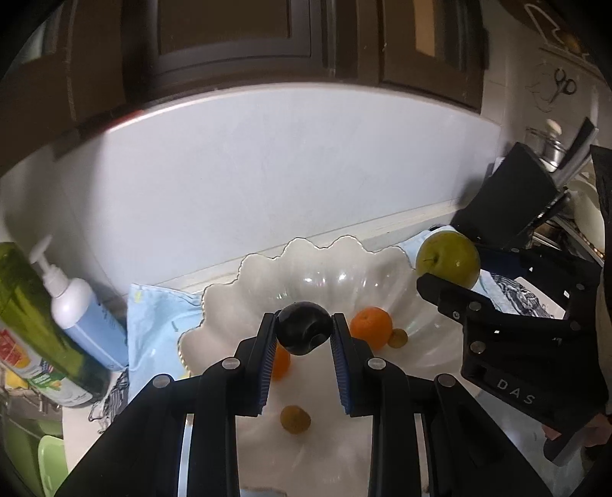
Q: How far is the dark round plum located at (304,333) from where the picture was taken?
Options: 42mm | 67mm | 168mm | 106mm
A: 106mm
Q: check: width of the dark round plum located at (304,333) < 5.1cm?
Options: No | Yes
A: Yes
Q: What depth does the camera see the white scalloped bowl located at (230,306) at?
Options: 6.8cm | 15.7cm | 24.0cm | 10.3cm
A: 24.0cm
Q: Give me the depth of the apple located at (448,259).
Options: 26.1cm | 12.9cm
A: 12.9cm
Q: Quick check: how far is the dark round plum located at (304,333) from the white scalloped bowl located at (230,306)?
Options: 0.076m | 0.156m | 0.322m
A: 0.156m
